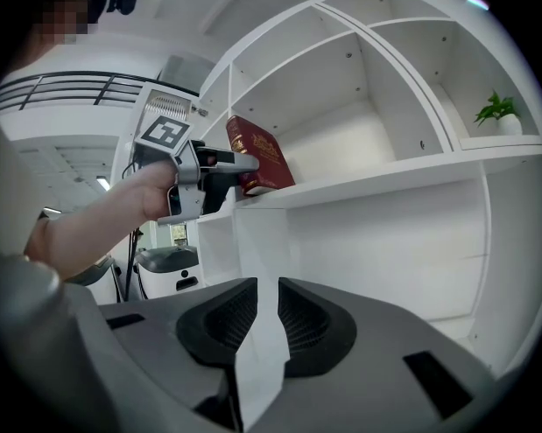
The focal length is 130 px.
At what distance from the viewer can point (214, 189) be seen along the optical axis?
8.63 inches

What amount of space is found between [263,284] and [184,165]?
1.150 ft

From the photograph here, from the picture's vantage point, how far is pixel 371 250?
358 millimetres

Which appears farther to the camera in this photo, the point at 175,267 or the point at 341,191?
the point at 175,267

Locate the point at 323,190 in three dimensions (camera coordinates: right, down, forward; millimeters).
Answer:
(88, -44, 211)

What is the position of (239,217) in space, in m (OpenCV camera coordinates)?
(-0.078, 0.002, 0.323)

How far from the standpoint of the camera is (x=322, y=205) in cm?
45.4

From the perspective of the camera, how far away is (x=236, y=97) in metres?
0.35

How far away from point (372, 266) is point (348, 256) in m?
0.09

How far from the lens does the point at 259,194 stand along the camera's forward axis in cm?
27.3

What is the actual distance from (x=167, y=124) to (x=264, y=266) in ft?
1.26

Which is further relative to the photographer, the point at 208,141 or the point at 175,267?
the point at 175,267

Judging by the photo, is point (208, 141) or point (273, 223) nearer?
point (273, 223)

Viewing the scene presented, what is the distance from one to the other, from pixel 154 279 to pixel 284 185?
98.5 centimetres

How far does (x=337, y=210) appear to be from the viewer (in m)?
0.42

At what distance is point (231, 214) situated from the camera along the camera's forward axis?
1.067 feet

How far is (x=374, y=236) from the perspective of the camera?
35.2 cm
